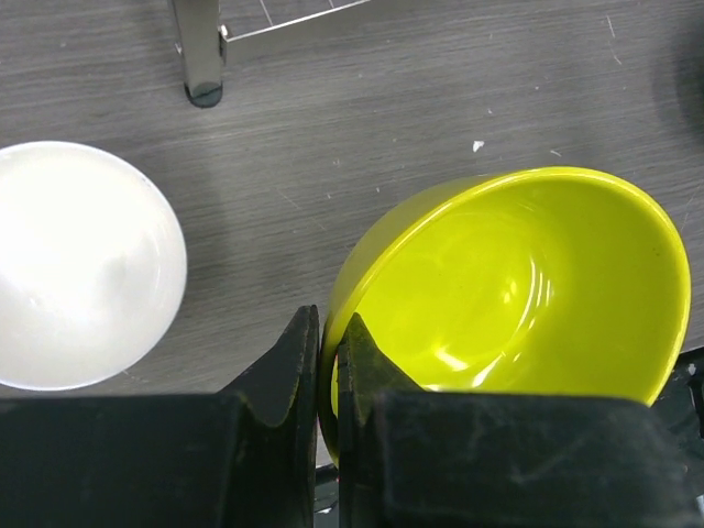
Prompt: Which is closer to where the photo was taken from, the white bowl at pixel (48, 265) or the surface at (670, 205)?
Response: white bowl at pixel (48, 265)

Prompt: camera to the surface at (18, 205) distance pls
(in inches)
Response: 8.8

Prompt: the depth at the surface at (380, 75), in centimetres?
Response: 32.6

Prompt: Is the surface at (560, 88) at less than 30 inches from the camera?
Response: Yes.

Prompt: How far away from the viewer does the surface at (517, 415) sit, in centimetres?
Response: 3.4

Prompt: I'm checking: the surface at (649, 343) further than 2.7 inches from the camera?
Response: Yes.

